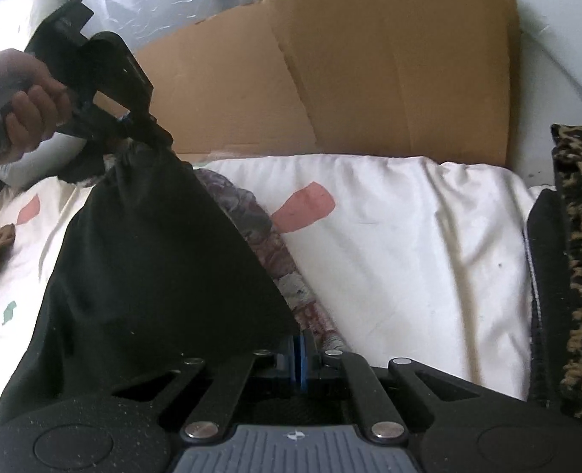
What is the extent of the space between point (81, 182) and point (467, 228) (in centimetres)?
68.2

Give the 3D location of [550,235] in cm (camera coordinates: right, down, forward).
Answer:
(18.1, -0.5, 16.7)

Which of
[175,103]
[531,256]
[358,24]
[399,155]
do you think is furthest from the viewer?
[175,103]

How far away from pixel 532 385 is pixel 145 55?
24.77 inches

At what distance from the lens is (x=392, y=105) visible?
291mm

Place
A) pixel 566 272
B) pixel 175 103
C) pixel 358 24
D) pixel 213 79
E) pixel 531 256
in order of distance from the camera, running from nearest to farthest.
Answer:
pixel 566 272 < pixel 531 256 < pixel 358 24 < pixel 213 79 < pixel 175 103

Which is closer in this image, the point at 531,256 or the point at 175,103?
the point at 531,256

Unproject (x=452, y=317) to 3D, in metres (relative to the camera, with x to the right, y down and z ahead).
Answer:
(0.094, 0.046, 0.164)

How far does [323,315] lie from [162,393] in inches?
5.48

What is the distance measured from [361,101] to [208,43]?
0.731 ft

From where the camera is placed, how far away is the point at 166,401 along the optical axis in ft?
0.20

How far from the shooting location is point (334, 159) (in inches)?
13.60

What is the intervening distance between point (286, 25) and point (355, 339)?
0.30 metres

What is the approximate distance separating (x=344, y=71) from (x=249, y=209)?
0.558 feet

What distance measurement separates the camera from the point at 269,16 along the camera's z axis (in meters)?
0.27

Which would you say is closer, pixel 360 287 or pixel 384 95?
pixel 360 287

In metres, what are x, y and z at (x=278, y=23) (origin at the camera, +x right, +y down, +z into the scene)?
(-0.014, -0.222, 0.274)

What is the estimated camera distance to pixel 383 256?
227 millimetres

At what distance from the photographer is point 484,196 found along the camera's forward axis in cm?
22.8

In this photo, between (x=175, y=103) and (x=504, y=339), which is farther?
(x=175, y=103)

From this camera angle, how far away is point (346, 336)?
7.40 inches

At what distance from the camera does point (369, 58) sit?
263 mm

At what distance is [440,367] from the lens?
0.15 meters
